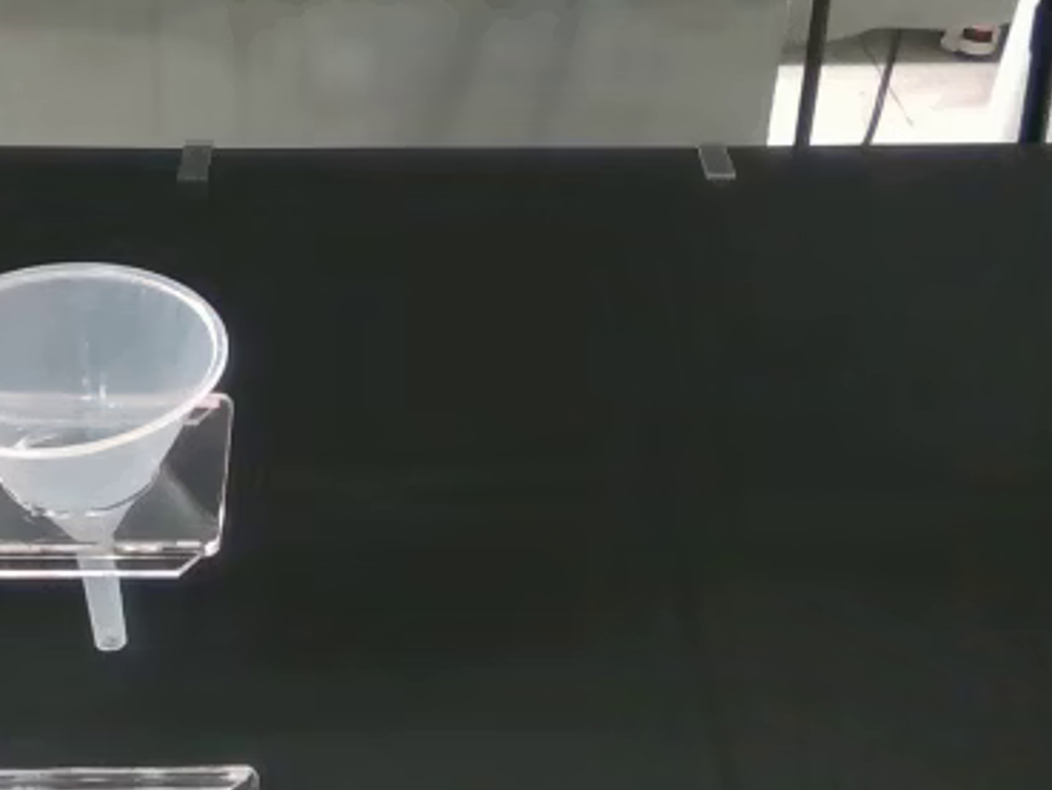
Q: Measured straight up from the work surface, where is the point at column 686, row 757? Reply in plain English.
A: It's 0 mm up.
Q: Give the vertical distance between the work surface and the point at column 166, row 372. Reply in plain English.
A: It's 213 mm up.
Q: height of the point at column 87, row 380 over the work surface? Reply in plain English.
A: Its height is 206 mm.
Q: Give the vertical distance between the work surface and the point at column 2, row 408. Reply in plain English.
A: It's 206 mm up.
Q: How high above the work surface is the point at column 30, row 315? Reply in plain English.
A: Its height is 223 mm.
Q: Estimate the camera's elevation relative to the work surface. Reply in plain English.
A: It's 498 mm up.
